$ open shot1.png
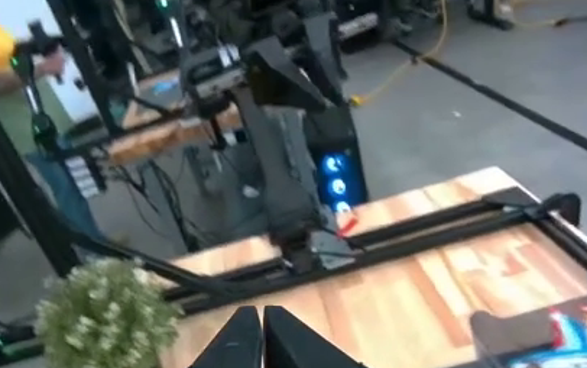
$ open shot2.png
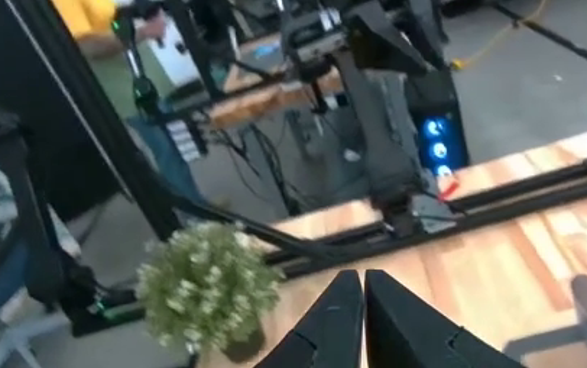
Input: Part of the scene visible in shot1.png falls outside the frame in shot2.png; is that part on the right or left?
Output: Right.
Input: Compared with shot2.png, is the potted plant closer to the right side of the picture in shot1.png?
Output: No.
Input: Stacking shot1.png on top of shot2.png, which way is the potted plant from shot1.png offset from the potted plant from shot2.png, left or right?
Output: Left.
